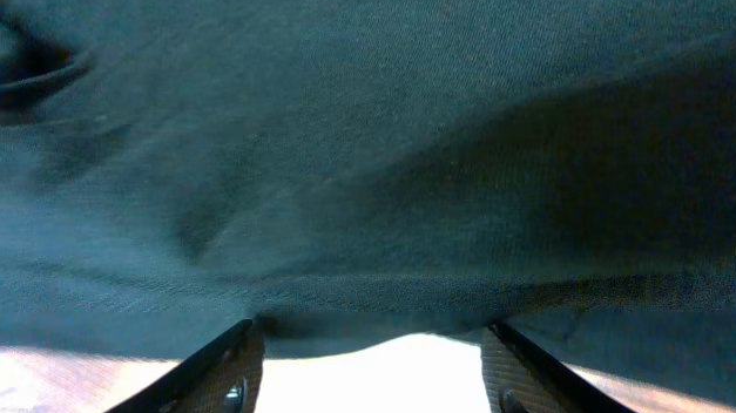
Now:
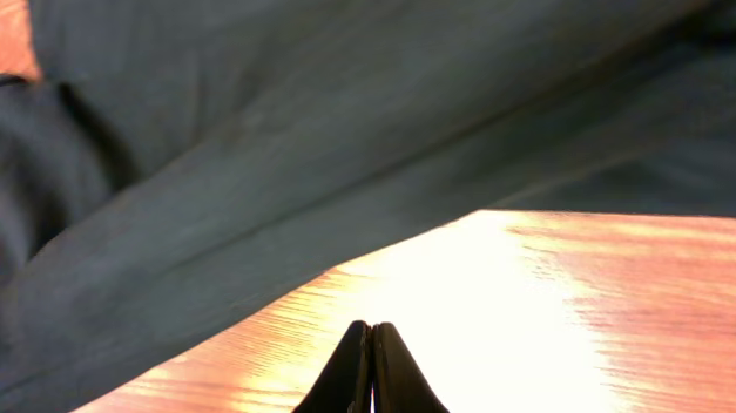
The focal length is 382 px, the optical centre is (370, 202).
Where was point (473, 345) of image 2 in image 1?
out of view
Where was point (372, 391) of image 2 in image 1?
on the gripper
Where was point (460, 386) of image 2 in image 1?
out of view
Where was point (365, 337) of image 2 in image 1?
on the gripper
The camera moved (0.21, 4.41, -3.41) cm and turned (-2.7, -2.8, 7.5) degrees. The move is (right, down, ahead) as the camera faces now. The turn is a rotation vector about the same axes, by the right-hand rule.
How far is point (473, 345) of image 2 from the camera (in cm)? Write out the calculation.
In image 1: out of view, so can't triangulate
Depth by eye ≈ 19.3 cm
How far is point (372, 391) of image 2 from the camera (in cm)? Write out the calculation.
In image 1: it moves with the camera, so can't triangulate
Depth by eye ≈ 7.5 cm
